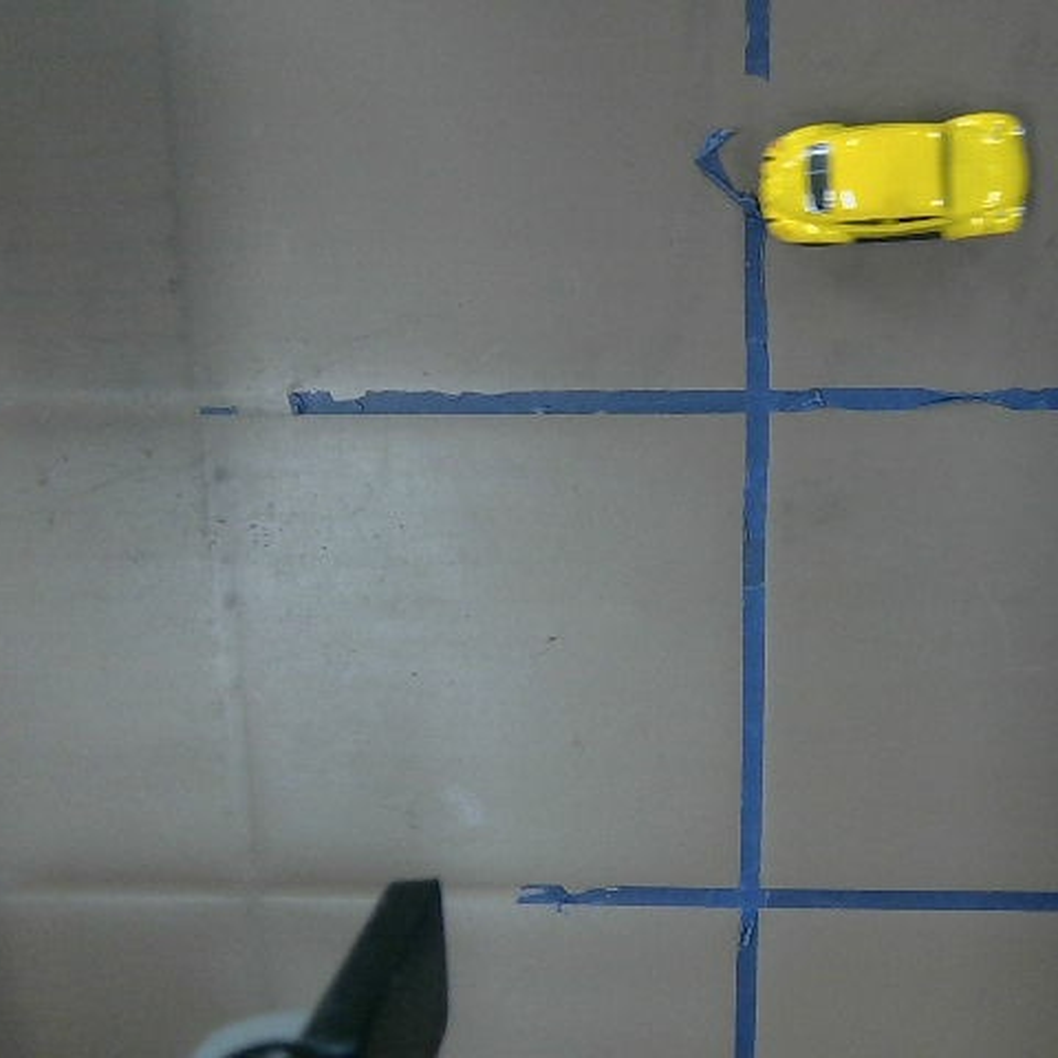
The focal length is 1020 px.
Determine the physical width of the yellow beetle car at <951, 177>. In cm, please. Roughly 4.6 cm.
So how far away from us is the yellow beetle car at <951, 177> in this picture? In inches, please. The camera is 16.1 in from the yellow beetle car at <951, 177>.
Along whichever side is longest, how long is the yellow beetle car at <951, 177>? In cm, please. It measures roughly 10.9 cm.
